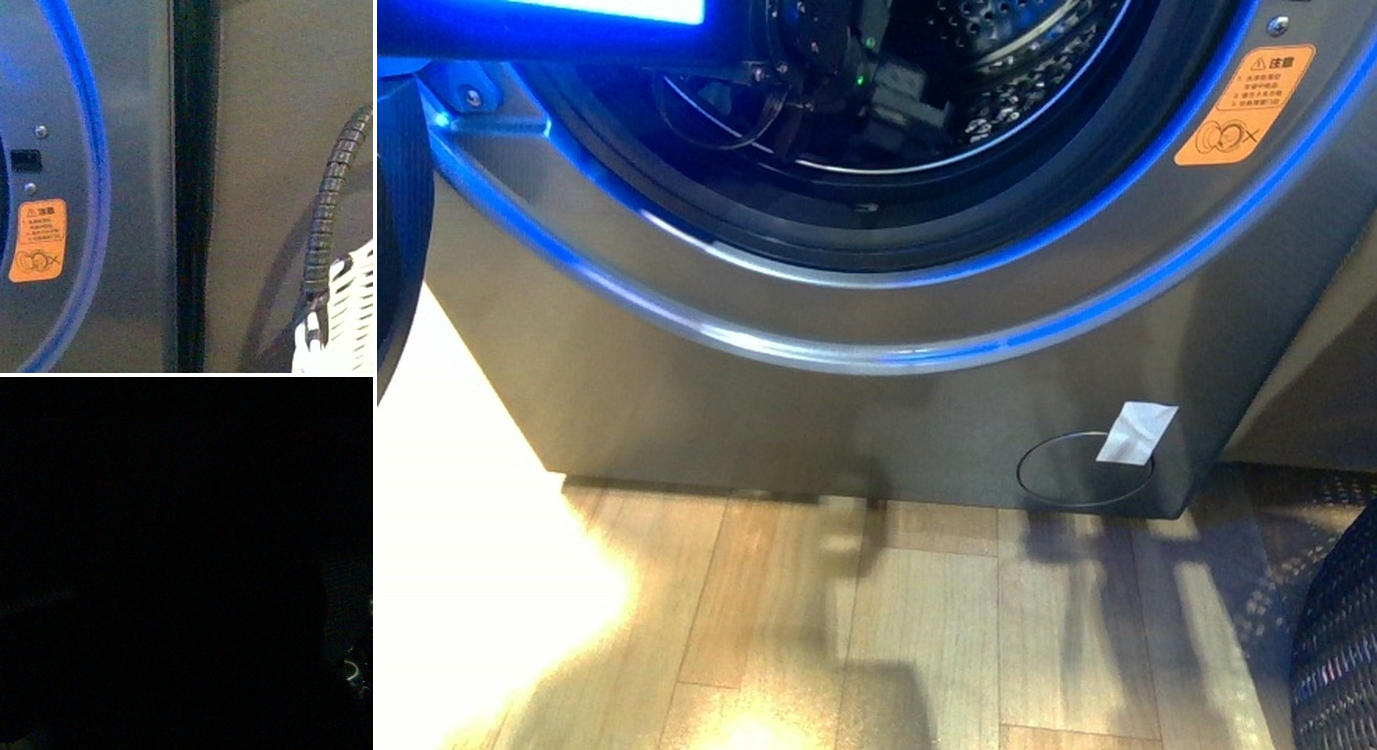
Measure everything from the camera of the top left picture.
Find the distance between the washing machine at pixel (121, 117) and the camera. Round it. 31 cm
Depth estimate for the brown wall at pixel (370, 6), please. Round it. 31 cm
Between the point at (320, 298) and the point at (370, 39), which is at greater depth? the point at (370, 39)
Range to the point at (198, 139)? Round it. 36 cm
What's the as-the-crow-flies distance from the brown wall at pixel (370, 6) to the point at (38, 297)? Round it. 27 cm
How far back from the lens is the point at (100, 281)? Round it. 36 cm
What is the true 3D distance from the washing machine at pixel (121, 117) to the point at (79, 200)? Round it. 6 cm
